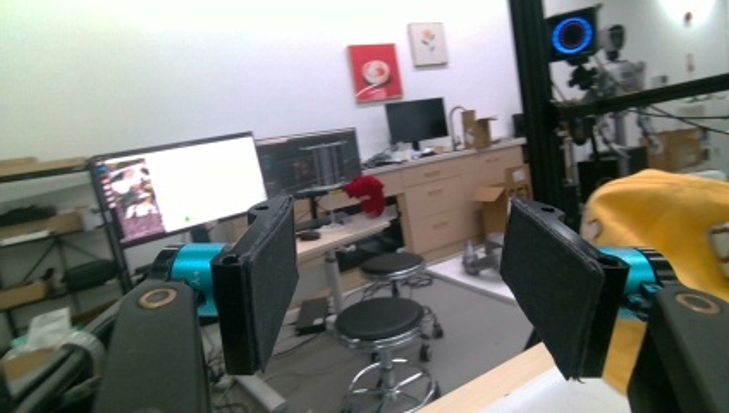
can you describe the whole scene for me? two dark gripper jaws frame a bright room with computer monitors, shelving on the left and a wooden counter with drawers along the back. a couple of round stools sit on the grey floor, and two pictures hang on the wall. on the right there's some yellow fabric, with camera-like gear on a dark frame behind it.
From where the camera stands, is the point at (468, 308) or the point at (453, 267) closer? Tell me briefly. The point at (468, 308) is in front.
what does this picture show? it shows a lab or workshop-style room with monitors, desks and stools, seen between the two black jaws of a gripper.
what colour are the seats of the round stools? the stool seats are black.
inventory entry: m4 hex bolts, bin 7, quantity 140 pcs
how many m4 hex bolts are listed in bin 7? there are 140 pcs listed.
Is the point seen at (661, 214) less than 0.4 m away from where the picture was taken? Yep.
